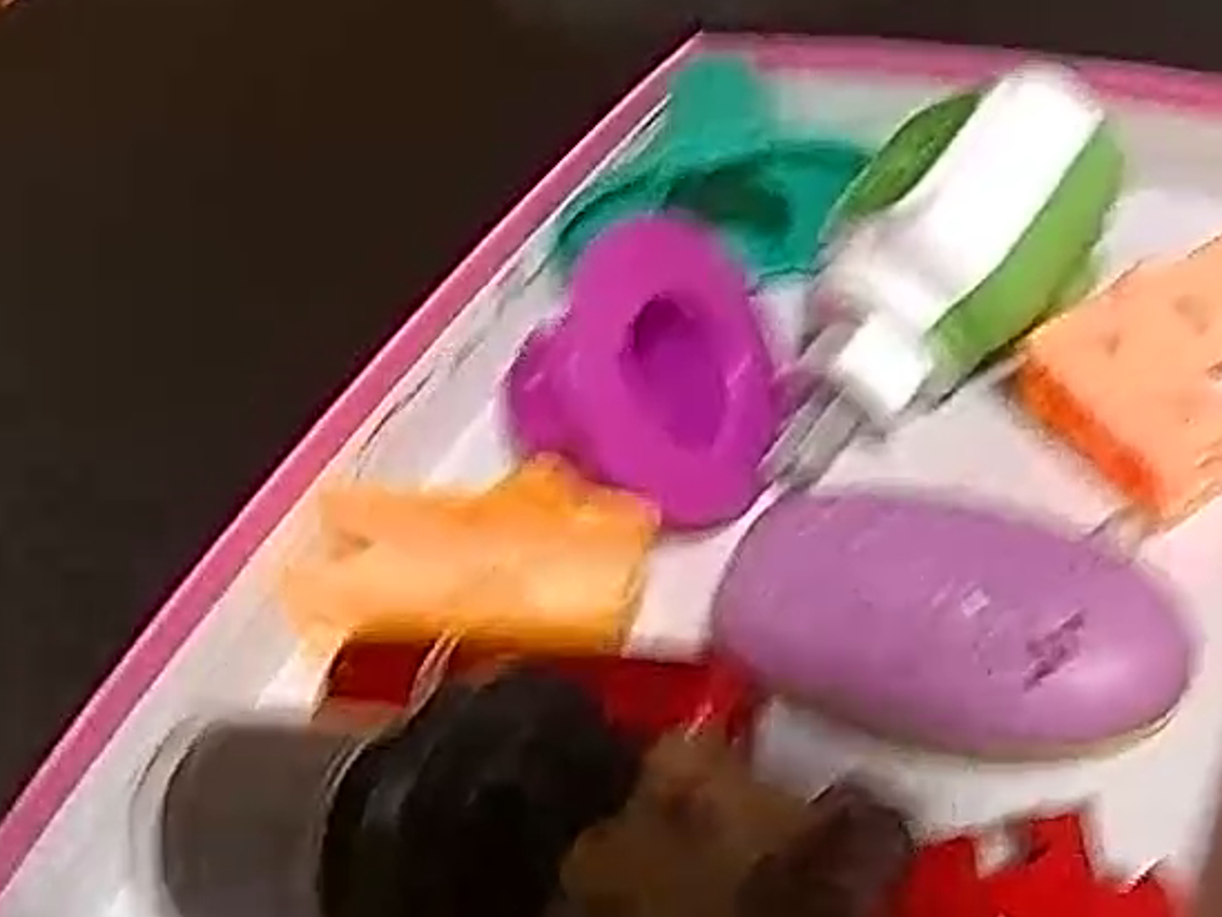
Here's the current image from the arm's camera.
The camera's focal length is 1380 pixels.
Moving the purple oval scrubber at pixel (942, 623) away from the photo's centre by pulling: which side is the puller on, right or left?
right
To slide the purple oval scrubber to the horizontal centre of the photo, which way should it move, left or right?
left
